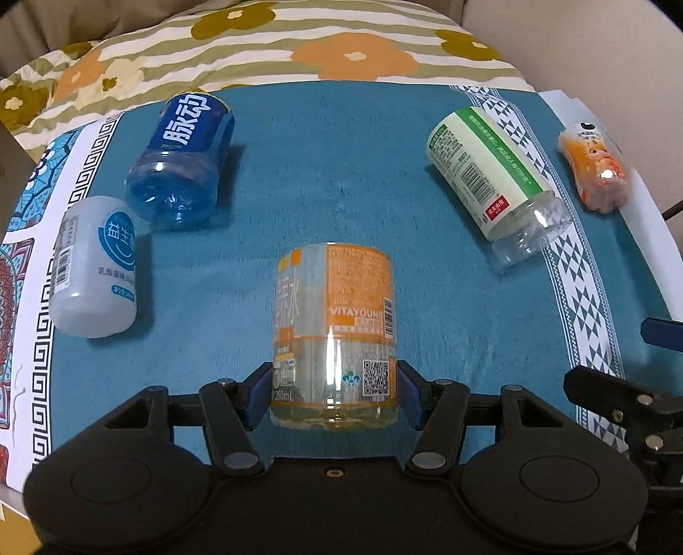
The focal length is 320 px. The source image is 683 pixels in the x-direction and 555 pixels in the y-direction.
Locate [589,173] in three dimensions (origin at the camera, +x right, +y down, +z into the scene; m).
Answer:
(0.235, -0.114, 0.209)

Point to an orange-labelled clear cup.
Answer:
(335,337)

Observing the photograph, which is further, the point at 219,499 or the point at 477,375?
the point at 477,375

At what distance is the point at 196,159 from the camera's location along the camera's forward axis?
166mm

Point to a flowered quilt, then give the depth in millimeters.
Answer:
[256, 47], 589 millimeters

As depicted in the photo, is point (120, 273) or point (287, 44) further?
point (287, 44)

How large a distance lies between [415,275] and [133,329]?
0.623ft

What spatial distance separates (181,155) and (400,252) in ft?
0.500

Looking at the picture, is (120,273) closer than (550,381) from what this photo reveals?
Yes

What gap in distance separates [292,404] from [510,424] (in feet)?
0.266

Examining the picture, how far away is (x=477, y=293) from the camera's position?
0.658ft

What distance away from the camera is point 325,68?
1.850 feet

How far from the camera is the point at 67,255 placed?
13.2 cm

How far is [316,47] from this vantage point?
594 mm

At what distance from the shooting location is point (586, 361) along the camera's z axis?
18.6 centimetres

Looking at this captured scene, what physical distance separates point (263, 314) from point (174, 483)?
14.2 centimetres

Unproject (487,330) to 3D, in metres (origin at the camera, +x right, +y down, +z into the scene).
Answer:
(0.099, 0.022, 0.192)

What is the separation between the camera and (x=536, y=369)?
7.21 inches

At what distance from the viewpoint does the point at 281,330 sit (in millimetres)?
133
